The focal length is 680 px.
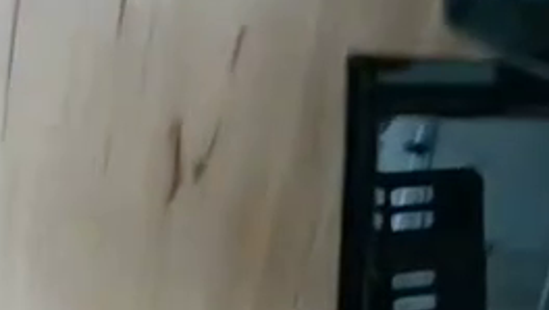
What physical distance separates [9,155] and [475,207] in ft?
0.250

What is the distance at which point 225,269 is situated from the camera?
0.111m

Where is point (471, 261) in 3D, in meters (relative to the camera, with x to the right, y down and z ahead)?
(0.035, 0.019, 0.116)

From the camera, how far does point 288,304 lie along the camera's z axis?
113 mm

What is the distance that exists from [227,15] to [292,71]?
1.3cm

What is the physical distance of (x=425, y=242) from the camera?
115 mm

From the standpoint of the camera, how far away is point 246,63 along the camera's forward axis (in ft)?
0.356

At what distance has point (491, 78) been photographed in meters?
0.114

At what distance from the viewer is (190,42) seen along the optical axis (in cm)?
10.7

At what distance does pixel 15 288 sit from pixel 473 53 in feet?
0.273

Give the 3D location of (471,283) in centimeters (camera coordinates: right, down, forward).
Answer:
(3.5, 2.3, 11.7)

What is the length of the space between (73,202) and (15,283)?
1.6cm

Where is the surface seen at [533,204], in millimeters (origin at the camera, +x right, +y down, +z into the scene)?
(46, 9, 117)

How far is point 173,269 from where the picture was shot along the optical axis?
4.31 inches

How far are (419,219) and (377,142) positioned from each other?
0.015 metres

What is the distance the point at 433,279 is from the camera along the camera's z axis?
116 mm

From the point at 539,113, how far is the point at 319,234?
0.044 metres

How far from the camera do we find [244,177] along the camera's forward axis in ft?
0.361
